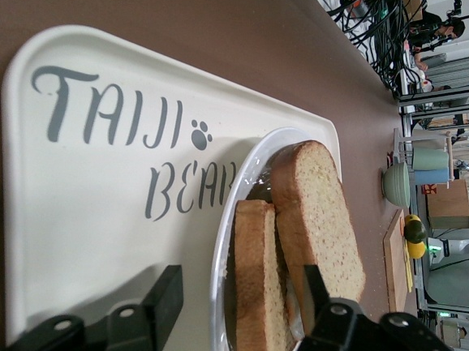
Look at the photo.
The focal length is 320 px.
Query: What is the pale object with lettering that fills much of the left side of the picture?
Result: It is a cream-coloured tray with grey lettering and a paw print on it.
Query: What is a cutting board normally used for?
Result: It is used as a protective surface for chopping and slicing food.
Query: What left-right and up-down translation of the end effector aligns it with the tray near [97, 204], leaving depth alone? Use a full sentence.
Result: In the plane perpendicular to the gripper's axis, the tool must move to align with the tray near [97, 204] by 0.061 m to the left and 0.045 m up.
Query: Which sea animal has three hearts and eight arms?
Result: An octopus has three hearts and eight arms.
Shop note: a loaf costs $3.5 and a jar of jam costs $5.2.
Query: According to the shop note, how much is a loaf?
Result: It costs $3.5.
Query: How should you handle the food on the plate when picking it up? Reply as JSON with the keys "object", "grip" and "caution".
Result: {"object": "bread slice", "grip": "light pinch on the crust edges", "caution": "squeezing too hard will crush or tear it"}
